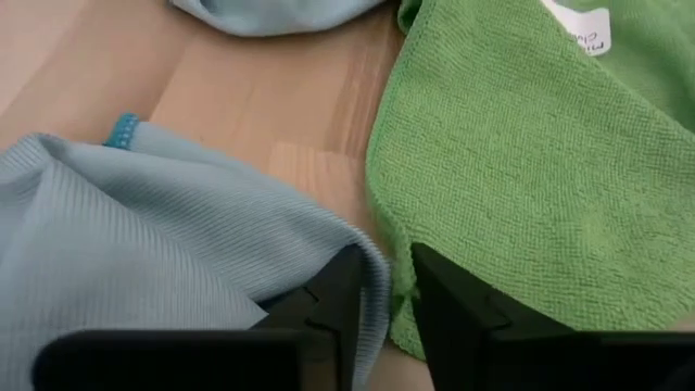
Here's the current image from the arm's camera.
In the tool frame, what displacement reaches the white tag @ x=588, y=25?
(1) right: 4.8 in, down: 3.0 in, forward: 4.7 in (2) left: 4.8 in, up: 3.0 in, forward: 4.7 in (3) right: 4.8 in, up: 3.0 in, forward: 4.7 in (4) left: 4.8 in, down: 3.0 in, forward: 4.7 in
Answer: (3)
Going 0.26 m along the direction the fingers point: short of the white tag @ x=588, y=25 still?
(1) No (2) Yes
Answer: (1)
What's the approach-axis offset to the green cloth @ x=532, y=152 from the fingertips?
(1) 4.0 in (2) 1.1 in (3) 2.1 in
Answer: (3)
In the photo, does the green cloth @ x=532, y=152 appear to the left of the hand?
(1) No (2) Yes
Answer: (1)
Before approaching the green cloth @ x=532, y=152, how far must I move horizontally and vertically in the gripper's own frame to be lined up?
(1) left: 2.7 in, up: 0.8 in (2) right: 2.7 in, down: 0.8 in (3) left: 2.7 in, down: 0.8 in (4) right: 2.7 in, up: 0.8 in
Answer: (4)
